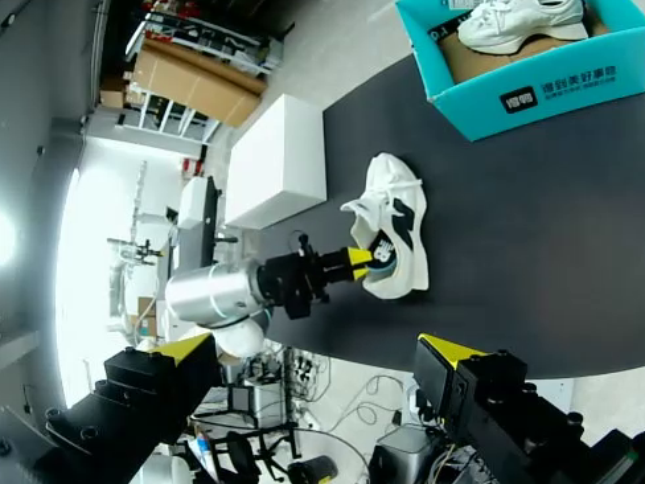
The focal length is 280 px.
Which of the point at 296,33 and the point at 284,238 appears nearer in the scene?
the point at 284,238

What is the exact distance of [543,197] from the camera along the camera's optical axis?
33.0cm

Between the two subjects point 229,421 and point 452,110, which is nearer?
point 452,110

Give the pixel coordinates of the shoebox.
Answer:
(554, 76)

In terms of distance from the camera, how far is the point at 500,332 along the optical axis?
14.41 inches

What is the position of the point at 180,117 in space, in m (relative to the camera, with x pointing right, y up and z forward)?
(-2.532, 2.235, 4.182)

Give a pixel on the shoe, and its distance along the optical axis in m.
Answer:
(402, 226), 0.477 m

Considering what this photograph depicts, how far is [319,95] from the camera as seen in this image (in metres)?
2.244

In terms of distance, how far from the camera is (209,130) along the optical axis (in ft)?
14.647

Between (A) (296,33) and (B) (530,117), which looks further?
(A) (296,33)

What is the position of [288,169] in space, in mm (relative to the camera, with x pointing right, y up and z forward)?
(-82, 176, 666)

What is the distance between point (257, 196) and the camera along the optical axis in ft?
2.449

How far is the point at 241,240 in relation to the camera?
90.20 inches

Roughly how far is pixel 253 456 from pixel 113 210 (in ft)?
13.578

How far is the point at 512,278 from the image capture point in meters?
0.365

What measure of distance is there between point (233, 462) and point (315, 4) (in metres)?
5.076

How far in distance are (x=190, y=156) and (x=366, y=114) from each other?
4894mm

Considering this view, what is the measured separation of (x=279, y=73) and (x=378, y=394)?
3.428 metres

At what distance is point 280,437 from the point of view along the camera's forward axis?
1.954 metres
